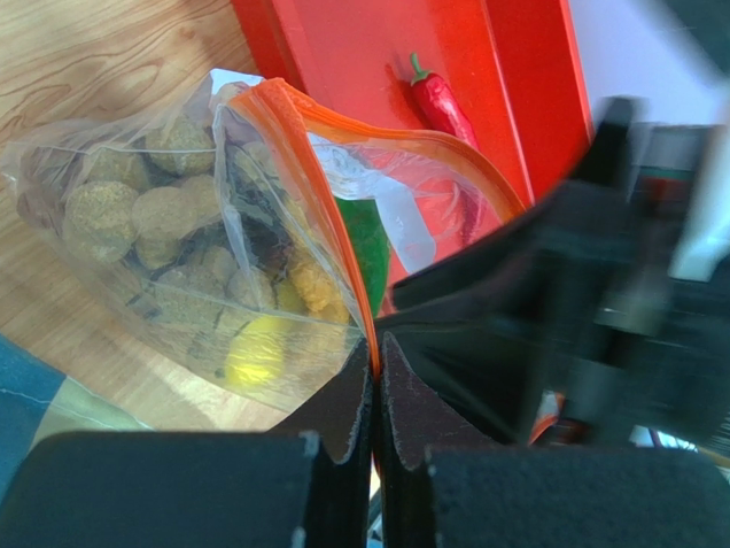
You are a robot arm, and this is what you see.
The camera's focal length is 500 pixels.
Input: Point (16, 156) is how far from the camera?
(A) 51 inches (B) 23 inches (C) 11 inches (D) 5 inches
Output: C
Input: Which is the closer of the two, point (456, 67) or point (716, 141)?
(A) point (456, 67) (B) point (716, 141)
Output: B
Input: What's the distance to point (435, 56) from the camera position?
(A) 18 inches (B) 36 inches
Output: A
Input: Find the distance between point (665, 44) and the camera.
(A) 18 inches (B) 12 inches (C) 37 inches (D) 25 inches
Output: A
Input: Looking at this photo, what's the depth of point (432, 55)?
(A) 17 inches (B) 27 inches
Output: A
